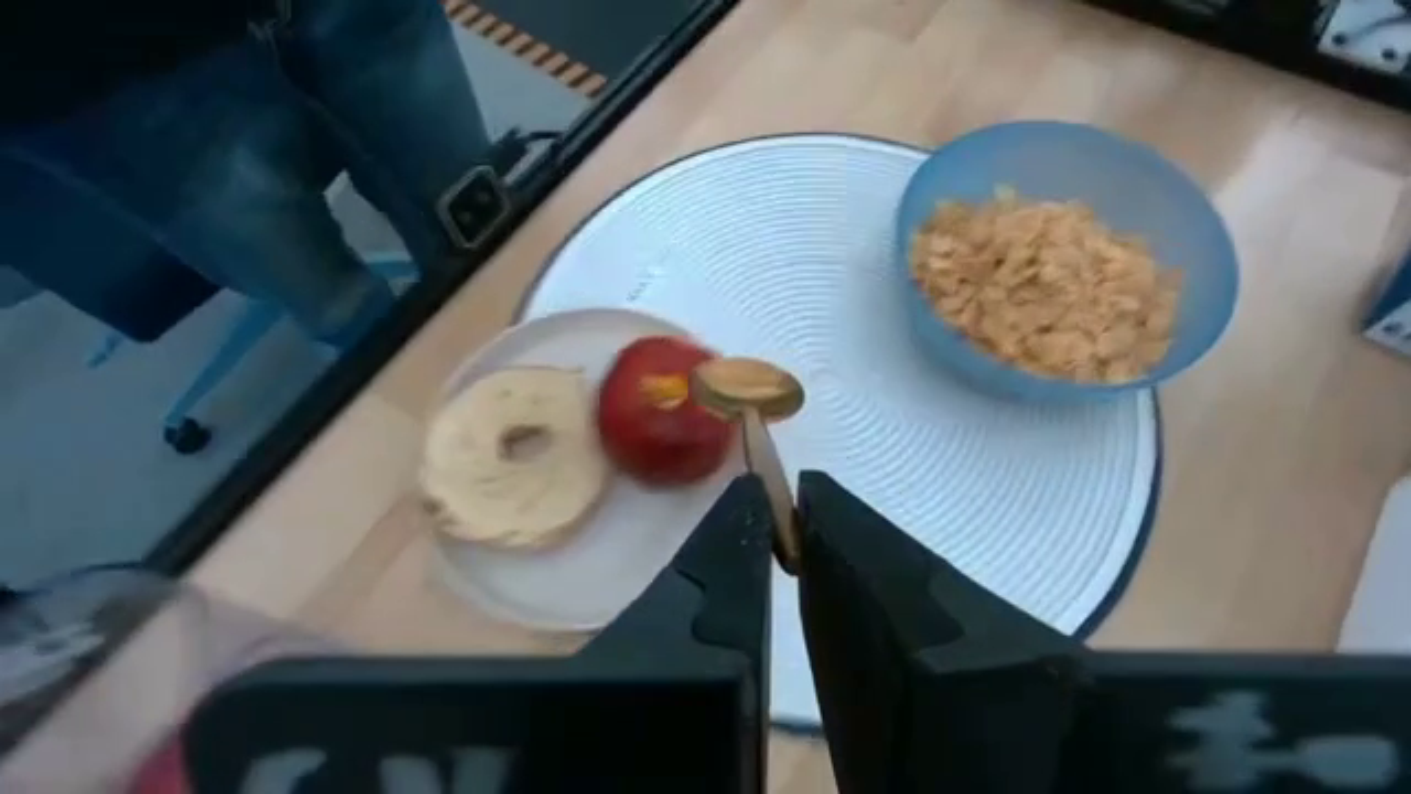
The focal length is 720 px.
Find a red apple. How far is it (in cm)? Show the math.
Location: (664, 437)
Endpoints: (665, 338), (665, 484)
Size in pixels = 484 − 338 = 146 px
Physical size ≈ 7.0 cm
Depth = focal length × physical size ÷ size in pixels = 720 × 7.0 ÷ 146 = 34.5 cm
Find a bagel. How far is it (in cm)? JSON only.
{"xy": [516, 473], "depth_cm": 38.1}
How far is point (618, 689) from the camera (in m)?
0.03
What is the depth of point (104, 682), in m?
0.37
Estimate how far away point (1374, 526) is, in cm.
37.2
